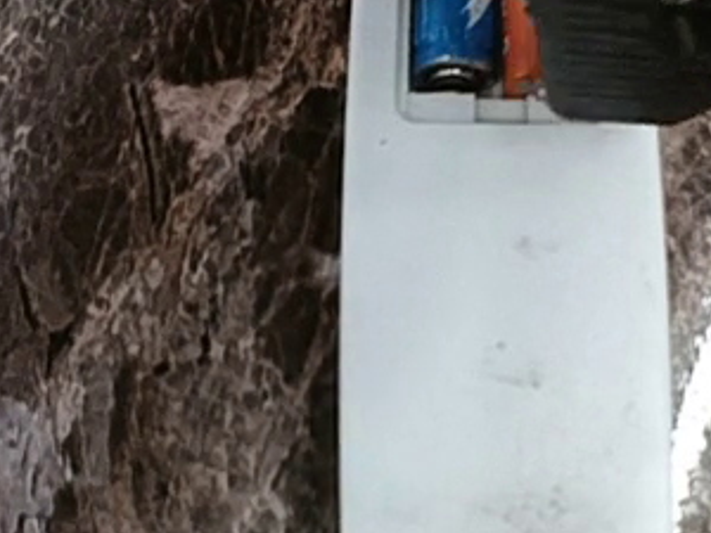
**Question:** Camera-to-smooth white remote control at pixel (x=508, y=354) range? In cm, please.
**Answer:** About 8.2 cm from the camera.

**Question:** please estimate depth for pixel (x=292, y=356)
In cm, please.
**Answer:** It's 10.5 cm away.

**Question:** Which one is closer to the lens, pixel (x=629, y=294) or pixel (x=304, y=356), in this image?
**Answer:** pixel (x=629, y=294)

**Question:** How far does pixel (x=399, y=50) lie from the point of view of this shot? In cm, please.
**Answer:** Roughly 9.1 cm from the viewpoint.

